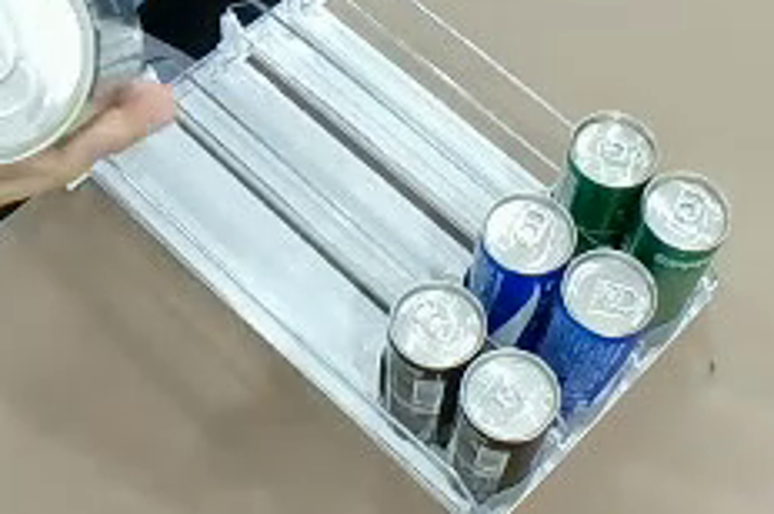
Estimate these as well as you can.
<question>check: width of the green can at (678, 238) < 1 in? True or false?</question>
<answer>False</answer>
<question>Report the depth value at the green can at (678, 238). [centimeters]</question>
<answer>Roughly 64.8 cm</answer>
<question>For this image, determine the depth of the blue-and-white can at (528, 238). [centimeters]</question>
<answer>Roughly 63.7 cm</answer>
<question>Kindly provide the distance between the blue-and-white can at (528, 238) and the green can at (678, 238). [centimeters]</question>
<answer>Roughly 8.3 cm</answer>
